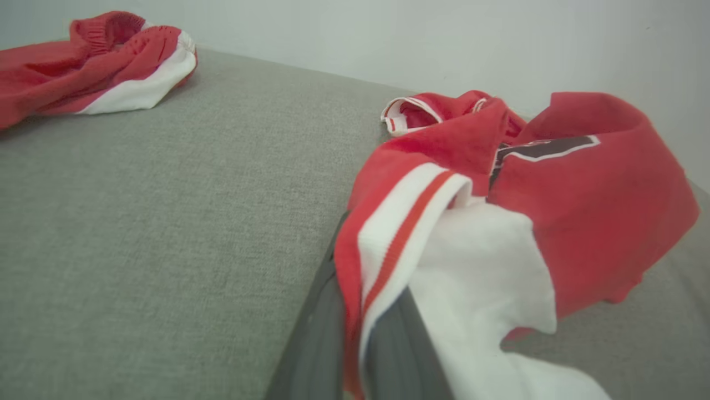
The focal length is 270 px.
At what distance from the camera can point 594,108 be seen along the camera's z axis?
6.21 inches

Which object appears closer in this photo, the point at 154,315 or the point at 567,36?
the point at 154,315

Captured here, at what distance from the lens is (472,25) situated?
1.608ft

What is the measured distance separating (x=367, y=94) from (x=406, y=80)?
273 mm

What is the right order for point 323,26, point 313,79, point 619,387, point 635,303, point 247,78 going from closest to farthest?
point 619,387 < point 635,303 < point 247,78 < point 313,79 < point 323,26

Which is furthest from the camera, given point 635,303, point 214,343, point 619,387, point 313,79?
point 313,79

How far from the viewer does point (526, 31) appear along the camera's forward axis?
500mm

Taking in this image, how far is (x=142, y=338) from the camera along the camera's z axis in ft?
0.38

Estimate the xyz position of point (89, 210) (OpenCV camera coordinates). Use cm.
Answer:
(-15.0, -0.1, 14.3)

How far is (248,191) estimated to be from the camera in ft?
0.57

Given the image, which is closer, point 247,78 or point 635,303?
point 635,303

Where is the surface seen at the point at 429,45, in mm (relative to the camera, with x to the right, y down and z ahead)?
(139, -321, 510)

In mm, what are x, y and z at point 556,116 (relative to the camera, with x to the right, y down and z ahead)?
(134, -64, 177)

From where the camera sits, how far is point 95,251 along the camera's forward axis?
0.430ft

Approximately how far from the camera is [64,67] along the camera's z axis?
196mm

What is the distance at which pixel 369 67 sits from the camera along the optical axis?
529 mm

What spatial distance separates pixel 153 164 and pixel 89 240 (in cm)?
6.1

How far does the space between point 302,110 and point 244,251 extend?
163 mm

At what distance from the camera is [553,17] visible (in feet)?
1.59

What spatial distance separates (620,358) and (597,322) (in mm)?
23

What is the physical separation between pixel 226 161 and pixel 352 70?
0.43 meters

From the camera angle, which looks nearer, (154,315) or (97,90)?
(154,315)

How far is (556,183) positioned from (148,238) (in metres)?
0.22
